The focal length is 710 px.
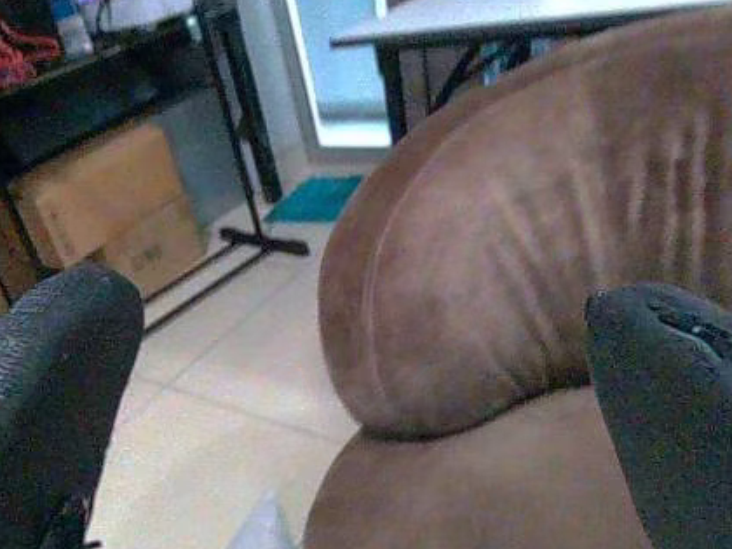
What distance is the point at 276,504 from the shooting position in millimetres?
739

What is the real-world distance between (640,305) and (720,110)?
0.69 m

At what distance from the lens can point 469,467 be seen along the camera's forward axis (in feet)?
2.31

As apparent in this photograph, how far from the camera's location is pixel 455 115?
771mm

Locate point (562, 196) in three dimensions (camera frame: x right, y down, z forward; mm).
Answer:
(199, -80, 740)

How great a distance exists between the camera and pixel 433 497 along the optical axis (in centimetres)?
67.6

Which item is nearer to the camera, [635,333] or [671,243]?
[635,333]

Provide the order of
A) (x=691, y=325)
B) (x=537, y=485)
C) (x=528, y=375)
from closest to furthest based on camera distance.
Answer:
(x=691, y=325) < (x=537, y=485) < (x=528, y=375)

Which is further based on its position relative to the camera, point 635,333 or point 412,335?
point 412,335

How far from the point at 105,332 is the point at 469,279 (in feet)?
2.16

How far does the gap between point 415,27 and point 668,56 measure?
0.40 metres

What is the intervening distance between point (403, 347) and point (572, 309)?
18.8cm

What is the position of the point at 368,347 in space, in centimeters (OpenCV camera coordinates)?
(0.1, 7.3, 71.0)

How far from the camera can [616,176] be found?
28.80 inches

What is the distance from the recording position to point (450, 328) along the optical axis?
72.6cm

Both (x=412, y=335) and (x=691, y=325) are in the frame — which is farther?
(x=412, y=335)

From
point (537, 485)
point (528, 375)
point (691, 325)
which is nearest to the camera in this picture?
point (691, 325)

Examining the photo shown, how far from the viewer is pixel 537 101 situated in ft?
2.48

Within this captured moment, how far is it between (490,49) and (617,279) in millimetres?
536

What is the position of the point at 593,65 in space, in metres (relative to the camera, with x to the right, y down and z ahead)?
(0.237, -0.219, 0.757)

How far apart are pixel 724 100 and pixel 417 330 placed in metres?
0.36

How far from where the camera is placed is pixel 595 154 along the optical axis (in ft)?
2.42

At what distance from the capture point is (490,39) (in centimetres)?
94.7
